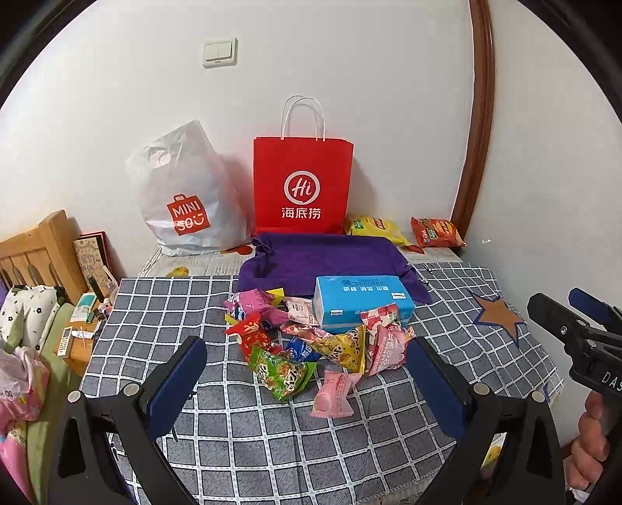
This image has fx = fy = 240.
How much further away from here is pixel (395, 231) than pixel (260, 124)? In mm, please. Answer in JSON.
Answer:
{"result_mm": 137}
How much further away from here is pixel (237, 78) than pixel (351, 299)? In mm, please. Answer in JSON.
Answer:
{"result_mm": 76}
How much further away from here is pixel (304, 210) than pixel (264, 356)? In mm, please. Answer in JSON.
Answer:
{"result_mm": 312}
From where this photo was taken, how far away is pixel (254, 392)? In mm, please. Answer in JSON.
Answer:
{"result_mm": 272}
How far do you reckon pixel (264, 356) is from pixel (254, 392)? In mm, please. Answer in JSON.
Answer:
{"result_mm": 59}
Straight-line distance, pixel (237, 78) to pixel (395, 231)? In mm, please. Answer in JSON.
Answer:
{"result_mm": 611}
